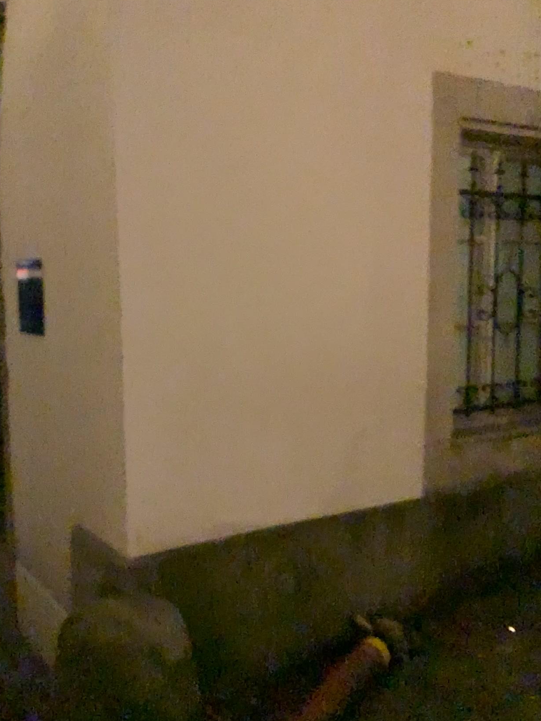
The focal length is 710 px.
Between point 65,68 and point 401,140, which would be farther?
point 401,140

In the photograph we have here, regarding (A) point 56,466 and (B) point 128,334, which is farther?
(A) point 56,466

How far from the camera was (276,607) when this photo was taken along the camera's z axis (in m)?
2.37

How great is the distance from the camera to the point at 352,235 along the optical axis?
2.40 m

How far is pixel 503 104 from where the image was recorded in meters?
2.72

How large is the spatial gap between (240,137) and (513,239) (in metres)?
1.52

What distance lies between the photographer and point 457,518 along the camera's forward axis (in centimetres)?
279

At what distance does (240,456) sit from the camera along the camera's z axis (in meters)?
2.28

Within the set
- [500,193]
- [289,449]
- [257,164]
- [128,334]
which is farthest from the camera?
[500,193]

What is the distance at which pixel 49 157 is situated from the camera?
94.8 inches

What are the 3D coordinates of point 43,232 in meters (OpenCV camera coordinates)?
(-0.82, -0.46, 2.52)

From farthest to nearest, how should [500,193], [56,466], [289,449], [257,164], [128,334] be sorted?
[500,193]
[56,466]
[289,449]
[257,164]
[128,334]

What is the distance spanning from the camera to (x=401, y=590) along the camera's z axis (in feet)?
8.72

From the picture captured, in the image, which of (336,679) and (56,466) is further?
(56,466)

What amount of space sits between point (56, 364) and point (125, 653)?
1055 mm

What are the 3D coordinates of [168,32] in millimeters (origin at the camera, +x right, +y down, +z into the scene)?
(-293, -940, 1990)

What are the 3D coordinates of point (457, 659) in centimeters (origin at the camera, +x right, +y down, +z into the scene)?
(63, 101, 245)

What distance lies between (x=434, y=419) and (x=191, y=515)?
3.46 feet

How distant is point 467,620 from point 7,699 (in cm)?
168

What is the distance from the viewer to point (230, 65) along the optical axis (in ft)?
6.89

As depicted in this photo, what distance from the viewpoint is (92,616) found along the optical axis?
197 cm

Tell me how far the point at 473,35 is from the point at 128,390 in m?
1.81

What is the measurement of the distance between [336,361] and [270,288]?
1.18 feet
